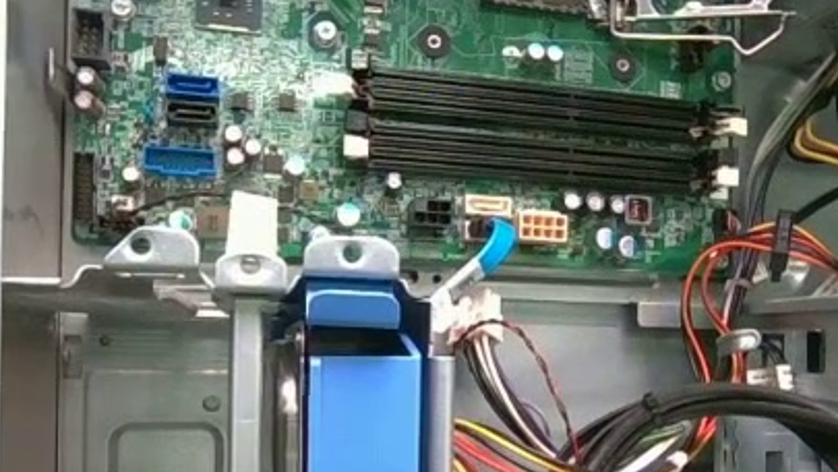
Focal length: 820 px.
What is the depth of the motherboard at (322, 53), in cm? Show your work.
Physical size ≈ 24.4 cm
Endpoints: (69, 53), (731, 53)
Size in pixels = 731 − 69 = 662 px
Depth = focal length × physical size / size in pixels = 820 × 24.4 / 662 = 30.2 cm
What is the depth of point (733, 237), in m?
0.31
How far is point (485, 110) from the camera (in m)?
0.30
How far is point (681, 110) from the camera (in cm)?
32.1
